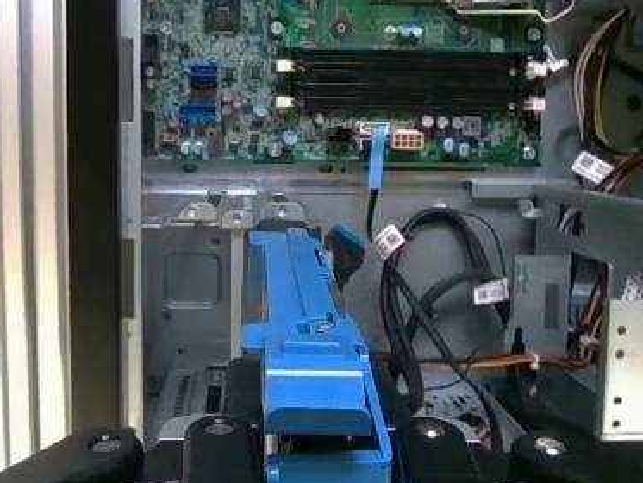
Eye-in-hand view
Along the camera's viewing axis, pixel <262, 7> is 39.8 centimeters out.
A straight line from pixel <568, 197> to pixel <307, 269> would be 23.3 centimeters long.
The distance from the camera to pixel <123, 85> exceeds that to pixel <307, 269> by 3.9 centimeters.
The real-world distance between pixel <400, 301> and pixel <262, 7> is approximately 20.2 centimeters.
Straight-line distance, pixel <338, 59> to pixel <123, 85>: 18.3 centimeters.
